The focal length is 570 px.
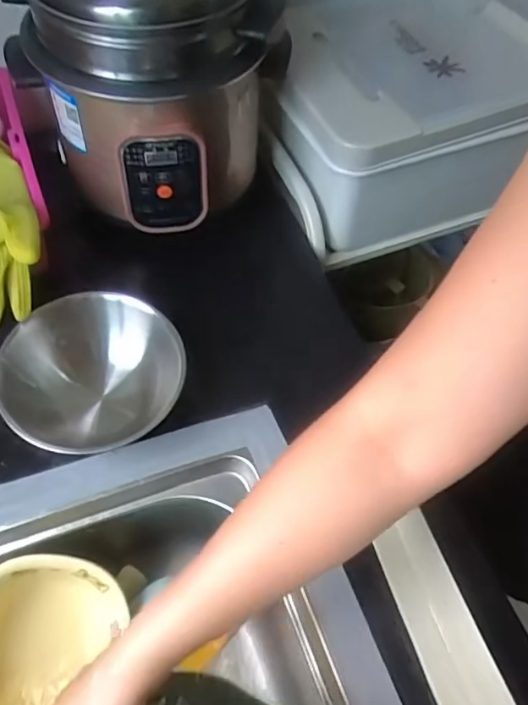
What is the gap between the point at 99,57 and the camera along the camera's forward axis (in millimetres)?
481

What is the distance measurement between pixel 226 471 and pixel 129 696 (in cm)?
22.6

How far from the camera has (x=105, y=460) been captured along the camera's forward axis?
1.718 feet

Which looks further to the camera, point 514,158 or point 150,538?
point 514,158

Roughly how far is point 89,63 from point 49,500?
1.266 feet

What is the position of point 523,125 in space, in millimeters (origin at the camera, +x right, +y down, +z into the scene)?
(286, -250, 640)

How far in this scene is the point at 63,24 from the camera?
18.38 inches

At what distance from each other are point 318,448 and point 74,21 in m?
0.388

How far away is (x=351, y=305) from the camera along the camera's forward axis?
896 mm

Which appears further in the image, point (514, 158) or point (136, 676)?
point (514, 158)

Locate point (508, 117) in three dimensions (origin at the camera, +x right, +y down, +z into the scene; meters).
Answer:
(0.261, -0.250, 0.617)

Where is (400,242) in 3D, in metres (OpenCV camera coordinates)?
(0.180, -0.144, 0.756)

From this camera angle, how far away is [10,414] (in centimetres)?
45.7

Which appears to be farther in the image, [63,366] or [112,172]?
[112,172]

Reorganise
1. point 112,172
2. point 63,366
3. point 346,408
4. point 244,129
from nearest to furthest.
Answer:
1. point 346,408
2. point 63,366
3. point 112,172
4. point 244,129

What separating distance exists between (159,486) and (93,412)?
0.098 metres

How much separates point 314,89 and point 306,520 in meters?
0.449

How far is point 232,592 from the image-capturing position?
1.140 ft

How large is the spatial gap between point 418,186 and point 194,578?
1.672 feet

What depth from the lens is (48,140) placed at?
2.147 feet

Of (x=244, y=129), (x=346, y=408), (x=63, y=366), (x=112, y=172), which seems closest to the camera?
(x=346, y=408)

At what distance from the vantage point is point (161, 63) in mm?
492

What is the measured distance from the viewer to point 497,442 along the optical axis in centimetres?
30.8
